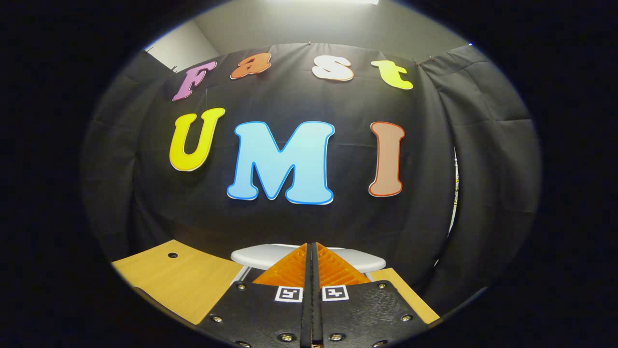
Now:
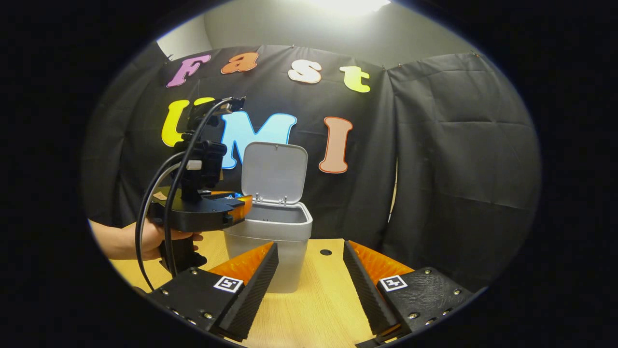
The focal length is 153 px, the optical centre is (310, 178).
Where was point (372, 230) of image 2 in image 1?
[426, 257]
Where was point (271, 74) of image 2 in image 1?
[290, 75]
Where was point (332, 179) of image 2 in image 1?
[383, 203]
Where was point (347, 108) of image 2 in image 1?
[393, 110]
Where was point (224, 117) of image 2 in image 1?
[237, 131]
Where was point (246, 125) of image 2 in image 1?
[267, 140]
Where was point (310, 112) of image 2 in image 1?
[350, 117]
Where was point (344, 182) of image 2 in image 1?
[397, 205]
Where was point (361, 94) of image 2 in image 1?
[405, 91]
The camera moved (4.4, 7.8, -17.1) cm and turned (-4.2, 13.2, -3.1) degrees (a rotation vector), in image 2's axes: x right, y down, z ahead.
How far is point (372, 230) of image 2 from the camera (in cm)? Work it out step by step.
Match in image 1: (426, 257)
Lens distortion: too large to triangulate
Depth by eye ≈ 78.5 cm
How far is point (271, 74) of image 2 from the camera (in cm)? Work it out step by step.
Match in image 1: (290, 75)
Lens distortion: too large to triangulate
Depth by eye ≈ 62.2 cm
